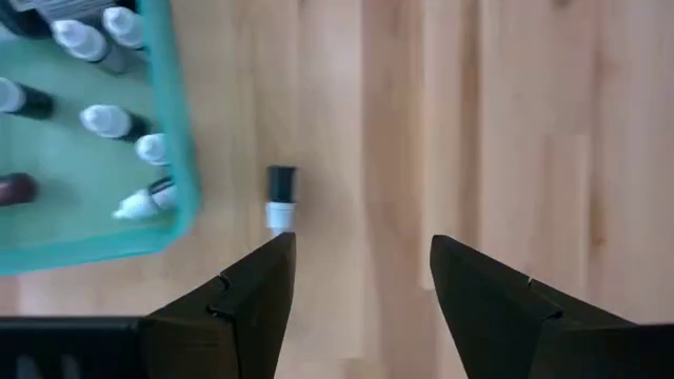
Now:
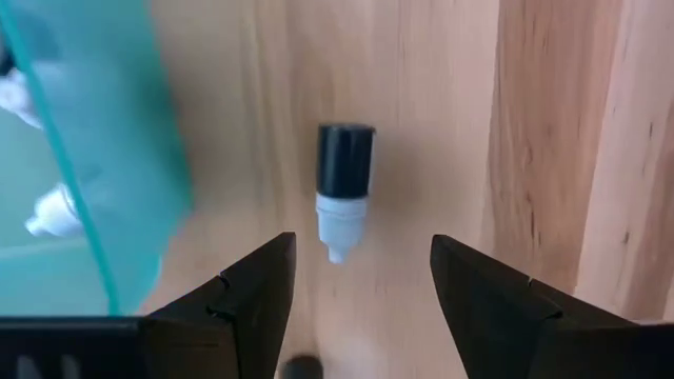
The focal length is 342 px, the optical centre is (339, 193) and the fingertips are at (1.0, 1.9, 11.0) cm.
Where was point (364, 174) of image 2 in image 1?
[291, 191]
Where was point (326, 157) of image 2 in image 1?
[271, 182]
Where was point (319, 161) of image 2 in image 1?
[268, 185]
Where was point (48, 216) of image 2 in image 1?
[130, 209]
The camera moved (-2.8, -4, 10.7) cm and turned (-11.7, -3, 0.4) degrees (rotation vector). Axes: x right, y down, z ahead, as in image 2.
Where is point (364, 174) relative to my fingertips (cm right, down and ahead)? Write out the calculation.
In image 1: (291, 191)
Lens distortion: small
Corrected for the turn = (291, 191) rotated by (11.7, 3, -0.4) degrees = (308, 121)
Shift in x = 308 - 364 = -56 px
Pixels from centre = 308 - 339 = -31 px
Depth = (focal length · move right - pixels from centre · move ahead) / shift = (342 · (-2.8) - (-31) · 10.7) / (-56) = (-957.6 - (-331.7)) / (-56) = -625.9 / (-56) = 11.2 cm
Right of the camera = (x - centre x) · depth / focal length = (364 - 339) · 11.2 / 342 = 0.8 cm
Down from the camera = (y - centre y) · depth / focal length = (174 - 193) · 11.2 / 342 = -0.6 cm
Offset = (right, down, depth) - fingertips = (0.8, -0.6, 11.2) - (1.0, 1.9, 11.0) = (-0.2, -2.5, 0.2) cm
Would closing now pinch that exact spot? no
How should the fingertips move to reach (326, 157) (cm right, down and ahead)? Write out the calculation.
In image 1: (271, 182)
Lens distortion: small
Corrected for the turn = (271, 182) rotated by (11.7, 3, -0.4) degrees = (288, 111)
Shift in y = 111 - 157 = -46 px
Pixels from centre = 111 - 193 = -82 px
Depth = (focal length · move down - pixels from centre · move ahead) / shift = (342 · (-4) - (-82) · 10.7) / (-46) = (-1368 - (-877.4)) / (-46) = -490.6 / (-46) = 10.7 cm
Right of the camera = (x - centre x) · depth / focal length = (326 - 339) · 10.7 / 342 = -0.4 cm
Down from the camera = (y - centre y) · depth / focal length = (157 - 193) · 10.7 / 342 = -1.1 cm
Offset = (right, down, depth) - fingertips = (-0.4, -1.1, 10.7) - (1.0, 1.9, 11.0) = (-1.4, -3.0, -0.3) cm
Would closing now pinch that exact spot? no
